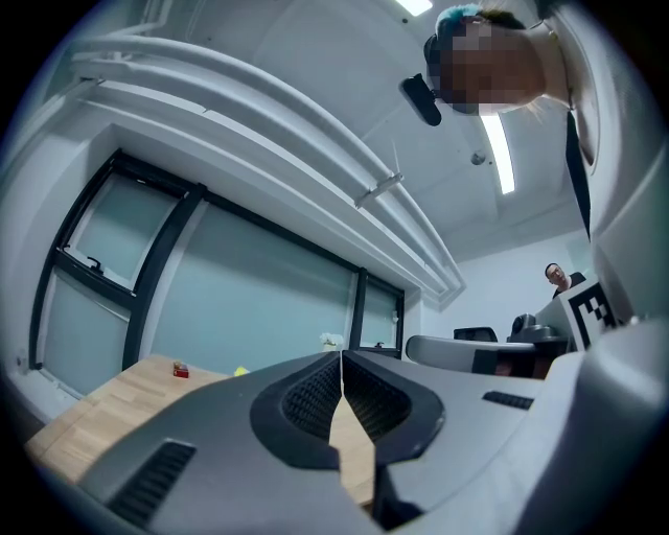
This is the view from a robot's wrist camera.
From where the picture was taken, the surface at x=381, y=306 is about 1896 millimetres away.
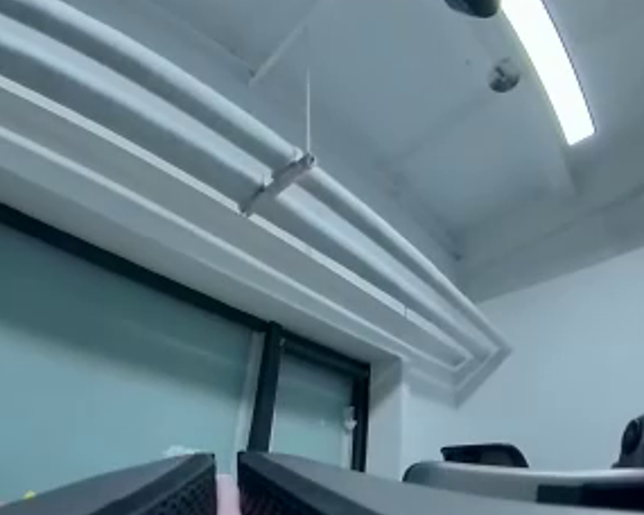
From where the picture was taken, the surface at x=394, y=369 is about 2314 millimetres away.
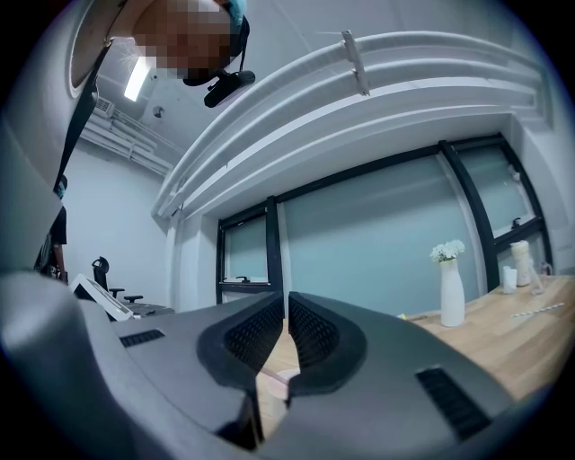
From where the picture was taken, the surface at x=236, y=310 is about 73 millimetres away.
